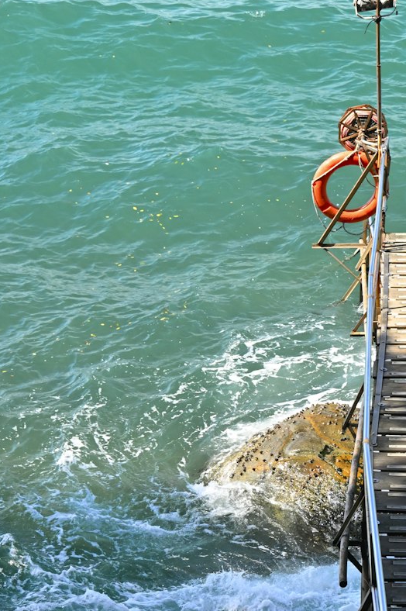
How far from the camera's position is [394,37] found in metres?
31.6

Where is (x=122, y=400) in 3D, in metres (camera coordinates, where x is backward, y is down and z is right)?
(-22.58, 1.77, -1.51)

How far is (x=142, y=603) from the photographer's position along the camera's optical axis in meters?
18.3

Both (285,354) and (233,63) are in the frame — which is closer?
(285,354)

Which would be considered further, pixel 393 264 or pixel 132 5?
pixel 132 5

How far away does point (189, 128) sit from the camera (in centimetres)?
2938

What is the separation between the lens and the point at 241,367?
75.9 ft

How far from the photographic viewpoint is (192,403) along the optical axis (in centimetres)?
2238

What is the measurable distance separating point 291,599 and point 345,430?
2.99 metres

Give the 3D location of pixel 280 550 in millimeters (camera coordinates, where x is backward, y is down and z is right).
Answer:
(-18849, 3819, 1206)

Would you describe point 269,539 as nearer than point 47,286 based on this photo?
Yes

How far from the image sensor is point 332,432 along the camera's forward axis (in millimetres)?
19736

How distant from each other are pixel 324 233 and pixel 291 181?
4.17 m

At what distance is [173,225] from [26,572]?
9.99m

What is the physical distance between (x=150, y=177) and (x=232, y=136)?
8.11 feet

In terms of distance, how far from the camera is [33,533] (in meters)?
19.8

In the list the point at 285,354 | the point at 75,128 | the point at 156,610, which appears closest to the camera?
the point at 156,610

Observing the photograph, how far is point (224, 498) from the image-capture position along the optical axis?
20.0 metres

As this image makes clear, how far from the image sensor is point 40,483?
68.4 feet

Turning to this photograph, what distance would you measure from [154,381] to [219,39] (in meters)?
12.5

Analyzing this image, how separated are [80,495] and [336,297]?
282 inches

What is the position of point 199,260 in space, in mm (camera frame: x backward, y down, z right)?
(-25817, -962, -74)

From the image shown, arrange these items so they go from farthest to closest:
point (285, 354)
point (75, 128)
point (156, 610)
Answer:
point (75, 128), point (285, 354), point (156, 610)
